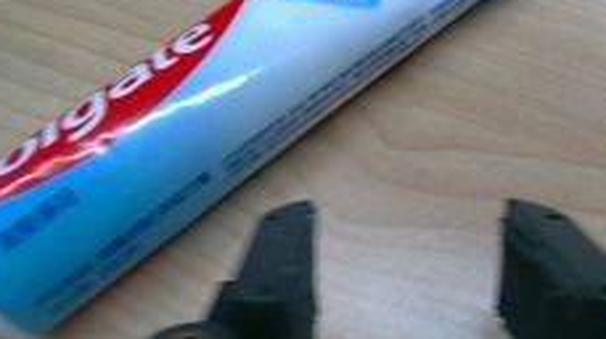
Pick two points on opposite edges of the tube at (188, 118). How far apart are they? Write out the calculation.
Actual size: about 3.6 cm
Edges: (148, 58), (234, 185)
Apparent size = sqrt((234 - 148)^2 + (185 - 58)^2) = 153 px
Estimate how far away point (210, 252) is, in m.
0.149
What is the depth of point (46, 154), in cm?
12.4
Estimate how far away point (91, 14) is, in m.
0.199
